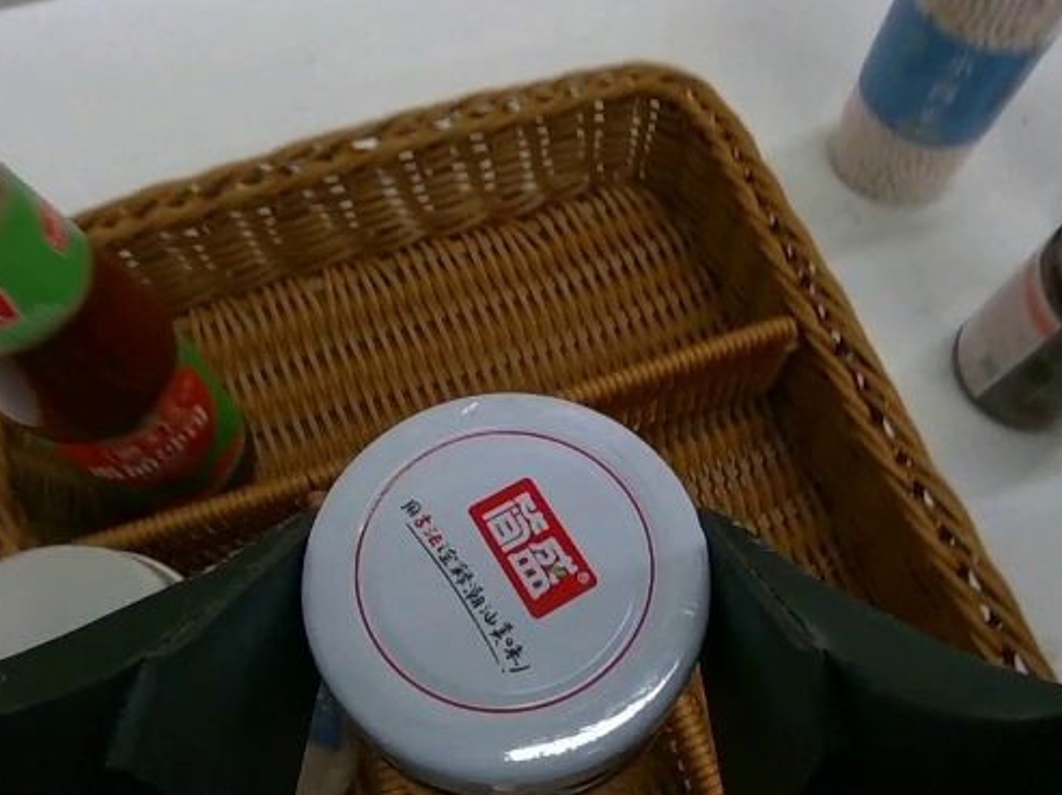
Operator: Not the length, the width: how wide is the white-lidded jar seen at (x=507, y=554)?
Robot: 62 millimetres
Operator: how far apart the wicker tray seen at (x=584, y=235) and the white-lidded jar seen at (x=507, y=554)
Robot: 251 millimetres
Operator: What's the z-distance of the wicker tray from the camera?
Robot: 355 millimetres
